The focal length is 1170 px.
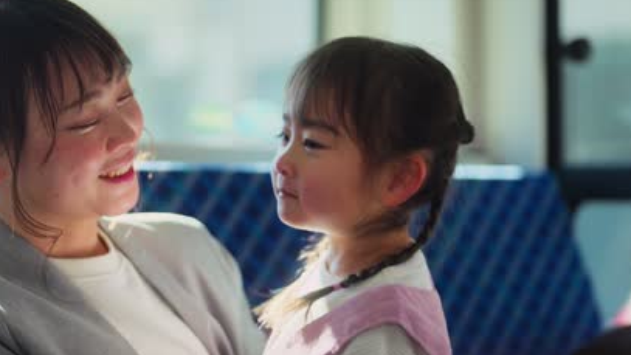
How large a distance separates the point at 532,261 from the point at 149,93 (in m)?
0.87

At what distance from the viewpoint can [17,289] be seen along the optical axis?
1307 mm

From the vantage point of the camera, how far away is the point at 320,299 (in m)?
1.34

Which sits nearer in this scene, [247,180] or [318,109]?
[318,109]

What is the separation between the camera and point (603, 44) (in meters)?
2.64

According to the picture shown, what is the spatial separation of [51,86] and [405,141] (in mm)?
404

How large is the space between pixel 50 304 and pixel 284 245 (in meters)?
0.72

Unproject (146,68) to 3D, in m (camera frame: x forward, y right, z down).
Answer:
(2.49, -0.36, -0.23)

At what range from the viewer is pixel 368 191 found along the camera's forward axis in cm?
134

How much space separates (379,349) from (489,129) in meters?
1.63

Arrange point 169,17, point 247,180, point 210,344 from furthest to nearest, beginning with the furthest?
point 169,17, point 247,180, point 210,344

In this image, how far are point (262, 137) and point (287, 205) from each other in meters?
1.29

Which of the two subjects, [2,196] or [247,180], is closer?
[2,196]

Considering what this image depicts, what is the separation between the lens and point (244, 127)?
2622 millimetres

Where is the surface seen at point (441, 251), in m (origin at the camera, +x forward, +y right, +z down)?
(2.18, 0.23, 0.14)

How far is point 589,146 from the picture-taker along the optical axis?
8.76 feet

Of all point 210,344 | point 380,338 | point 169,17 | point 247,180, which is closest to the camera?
point 380,338

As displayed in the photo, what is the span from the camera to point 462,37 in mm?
2746

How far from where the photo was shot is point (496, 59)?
2743 millimetres

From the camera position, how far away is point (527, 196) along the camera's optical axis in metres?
2.44

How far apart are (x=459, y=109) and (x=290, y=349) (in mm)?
345

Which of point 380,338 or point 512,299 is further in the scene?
point 512,299

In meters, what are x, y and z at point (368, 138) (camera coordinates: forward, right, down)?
(1.32, 0.06, -0.04)
